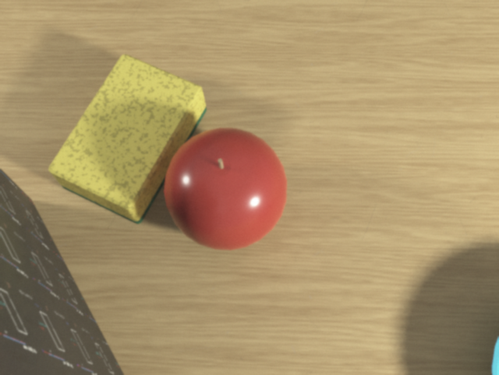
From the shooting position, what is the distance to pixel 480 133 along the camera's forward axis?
50.6cm

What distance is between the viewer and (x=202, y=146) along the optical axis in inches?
17.03

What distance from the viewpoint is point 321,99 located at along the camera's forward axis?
52.2 centimetres

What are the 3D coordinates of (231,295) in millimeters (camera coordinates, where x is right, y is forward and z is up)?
(-13, 470, -75)

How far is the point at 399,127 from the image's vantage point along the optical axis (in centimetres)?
51.1

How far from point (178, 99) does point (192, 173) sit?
0.084 metres

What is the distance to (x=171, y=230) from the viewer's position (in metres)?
0.489

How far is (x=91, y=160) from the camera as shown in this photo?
473 millimetres

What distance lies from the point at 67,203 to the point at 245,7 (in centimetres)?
21.3

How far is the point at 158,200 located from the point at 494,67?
0.278 m

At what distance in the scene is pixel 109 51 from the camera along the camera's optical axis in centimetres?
54.6

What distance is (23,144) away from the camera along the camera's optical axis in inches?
20.44

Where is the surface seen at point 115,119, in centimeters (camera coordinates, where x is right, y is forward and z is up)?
(-9.6, 48.4, 4.8)

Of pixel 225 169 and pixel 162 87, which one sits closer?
pixel 225 169

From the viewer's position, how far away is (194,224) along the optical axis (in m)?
0.430

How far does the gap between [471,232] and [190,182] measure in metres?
0.204

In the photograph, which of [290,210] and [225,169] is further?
[290,210]

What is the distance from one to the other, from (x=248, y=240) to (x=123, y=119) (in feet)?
0.424

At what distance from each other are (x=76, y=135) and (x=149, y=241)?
91mm

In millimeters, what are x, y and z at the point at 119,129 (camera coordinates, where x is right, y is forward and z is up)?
(-92, 481, 41)

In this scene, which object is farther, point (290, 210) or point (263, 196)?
point (290, 210)
